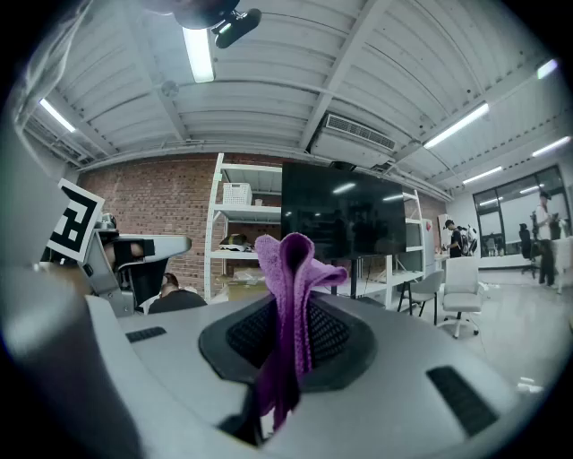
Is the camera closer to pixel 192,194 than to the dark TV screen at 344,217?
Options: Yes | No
No
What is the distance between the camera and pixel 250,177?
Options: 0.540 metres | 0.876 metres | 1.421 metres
1.421 metres
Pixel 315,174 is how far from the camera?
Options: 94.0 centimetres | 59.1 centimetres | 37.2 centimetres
94.0 centimetres
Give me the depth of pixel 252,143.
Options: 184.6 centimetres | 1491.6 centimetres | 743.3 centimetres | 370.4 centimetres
184.6 centimetres
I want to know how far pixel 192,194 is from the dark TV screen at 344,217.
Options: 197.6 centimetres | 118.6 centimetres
197.6 centimetres
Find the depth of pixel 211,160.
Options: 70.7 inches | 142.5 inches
70.7 inches
